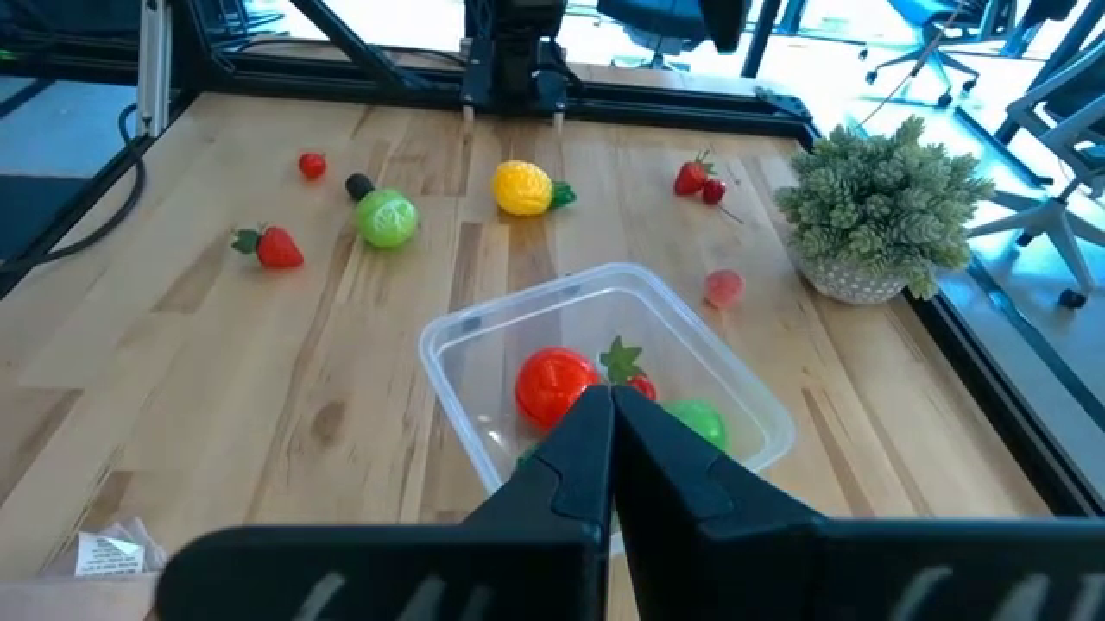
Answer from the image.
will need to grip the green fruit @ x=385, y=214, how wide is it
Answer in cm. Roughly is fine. 5 cm
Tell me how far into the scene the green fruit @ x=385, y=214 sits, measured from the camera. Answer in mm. 460 mm
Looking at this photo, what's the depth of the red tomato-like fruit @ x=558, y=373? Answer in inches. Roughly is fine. 14 in
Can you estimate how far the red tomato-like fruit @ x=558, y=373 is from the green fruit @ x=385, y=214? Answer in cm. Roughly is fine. 22 cm
